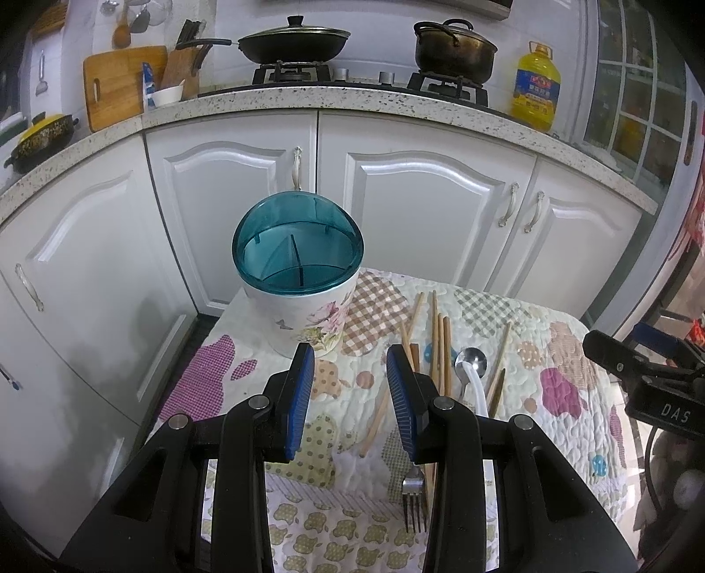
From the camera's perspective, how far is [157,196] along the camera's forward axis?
1.872 ft

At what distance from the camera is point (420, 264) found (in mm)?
626

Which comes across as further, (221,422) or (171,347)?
(171,347)

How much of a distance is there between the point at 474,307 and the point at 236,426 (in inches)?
14.30

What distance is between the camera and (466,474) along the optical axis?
4.9cm

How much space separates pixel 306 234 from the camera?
290mm

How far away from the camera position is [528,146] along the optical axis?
1.233 ft

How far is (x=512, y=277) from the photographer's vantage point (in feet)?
2.020

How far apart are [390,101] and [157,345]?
2.808 feet

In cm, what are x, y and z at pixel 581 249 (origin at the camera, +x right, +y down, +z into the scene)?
(61.2, -10.3, 51.5)

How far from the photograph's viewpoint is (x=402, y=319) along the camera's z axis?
340mm

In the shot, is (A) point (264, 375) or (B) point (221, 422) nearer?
(B) point (221, 422)

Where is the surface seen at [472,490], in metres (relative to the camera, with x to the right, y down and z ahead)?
(0.028, 0.046, 0.044)

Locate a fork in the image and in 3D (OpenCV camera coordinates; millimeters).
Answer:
[414, 498], at (57, 184, 181)

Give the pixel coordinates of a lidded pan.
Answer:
(292, 44)

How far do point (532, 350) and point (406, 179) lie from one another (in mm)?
380

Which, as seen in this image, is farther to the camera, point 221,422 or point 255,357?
point 255,357

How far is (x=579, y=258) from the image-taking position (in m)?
0.534

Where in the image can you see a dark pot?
(454, 50)

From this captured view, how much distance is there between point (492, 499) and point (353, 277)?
0.255 m
